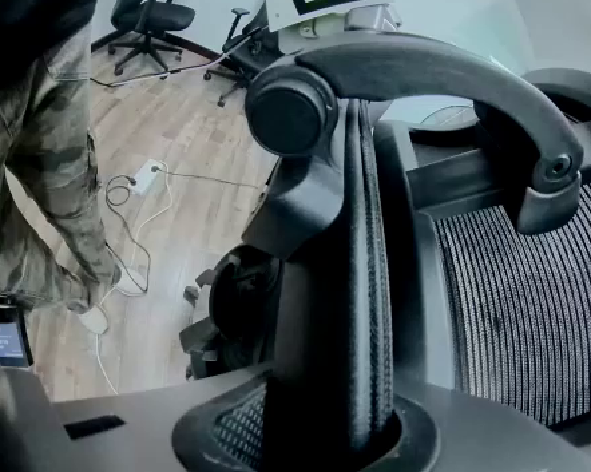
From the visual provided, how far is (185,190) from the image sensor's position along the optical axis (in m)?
1.08

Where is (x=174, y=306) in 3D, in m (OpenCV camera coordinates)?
(-0.571, 0.320, 0.836)

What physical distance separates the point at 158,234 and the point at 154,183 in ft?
0.99

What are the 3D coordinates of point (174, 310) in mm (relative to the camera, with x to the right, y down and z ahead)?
(-568, 337, 828)

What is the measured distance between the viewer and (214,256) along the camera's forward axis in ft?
3.41

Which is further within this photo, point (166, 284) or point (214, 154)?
point (214, 154)

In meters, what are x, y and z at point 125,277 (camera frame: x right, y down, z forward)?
(-0.714, 0.156, 0.696)

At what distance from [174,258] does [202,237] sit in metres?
0.19

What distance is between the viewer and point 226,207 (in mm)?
1186

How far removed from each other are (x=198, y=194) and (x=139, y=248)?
1.447 ft

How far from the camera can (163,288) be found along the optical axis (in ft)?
2.76

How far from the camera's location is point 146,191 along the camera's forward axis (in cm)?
94.6

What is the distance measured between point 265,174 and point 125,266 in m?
1.06

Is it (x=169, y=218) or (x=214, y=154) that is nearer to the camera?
(x=169, y=218)

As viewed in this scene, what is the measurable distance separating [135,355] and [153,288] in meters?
0.31

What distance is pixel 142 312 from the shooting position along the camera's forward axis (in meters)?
0.75

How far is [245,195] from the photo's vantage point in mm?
1289

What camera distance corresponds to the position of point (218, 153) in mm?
1300

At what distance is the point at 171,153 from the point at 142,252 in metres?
0.64

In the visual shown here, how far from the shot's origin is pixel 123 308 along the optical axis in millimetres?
704
